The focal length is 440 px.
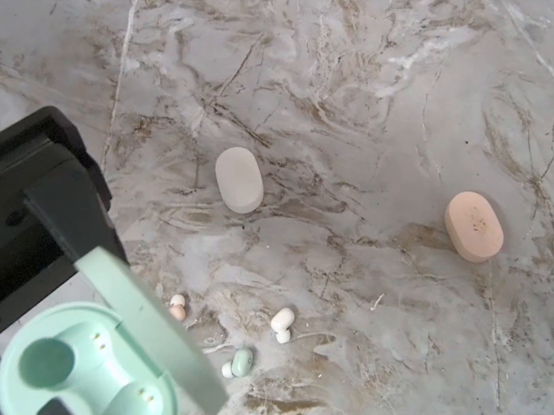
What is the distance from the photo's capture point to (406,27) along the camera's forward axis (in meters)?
0.49

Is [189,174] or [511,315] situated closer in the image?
[511,315]

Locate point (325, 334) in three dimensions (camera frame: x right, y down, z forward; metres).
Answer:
(0.044, 0.103, 0.382)

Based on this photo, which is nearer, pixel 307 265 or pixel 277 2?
pixel 307 265

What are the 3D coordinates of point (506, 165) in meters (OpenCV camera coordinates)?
(0.232, -0.040, 0.422)

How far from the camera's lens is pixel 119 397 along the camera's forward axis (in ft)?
0.46

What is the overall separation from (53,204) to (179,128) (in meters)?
0.32

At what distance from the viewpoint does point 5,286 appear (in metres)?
0.18

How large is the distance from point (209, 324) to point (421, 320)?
187 millimetres

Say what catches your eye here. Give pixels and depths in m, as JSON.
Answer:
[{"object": "shut white case", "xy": [239, 179], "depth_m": 0.414}, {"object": "shut pink case", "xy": [474, 225], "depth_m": 0.376}, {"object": "mint green charging case", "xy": [85, 395], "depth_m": 0.138}]

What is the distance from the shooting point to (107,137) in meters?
0.47

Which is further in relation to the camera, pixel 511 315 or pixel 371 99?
pixel 371 99

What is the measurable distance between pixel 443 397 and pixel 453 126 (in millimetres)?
247

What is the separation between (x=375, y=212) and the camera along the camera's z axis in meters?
0.42

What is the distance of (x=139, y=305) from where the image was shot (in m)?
0.12

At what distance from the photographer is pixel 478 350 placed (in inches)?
14.40

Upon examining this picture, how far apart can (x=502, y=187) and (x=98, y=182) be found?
373 mm

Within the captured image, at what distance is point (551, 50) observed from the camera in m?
0.47
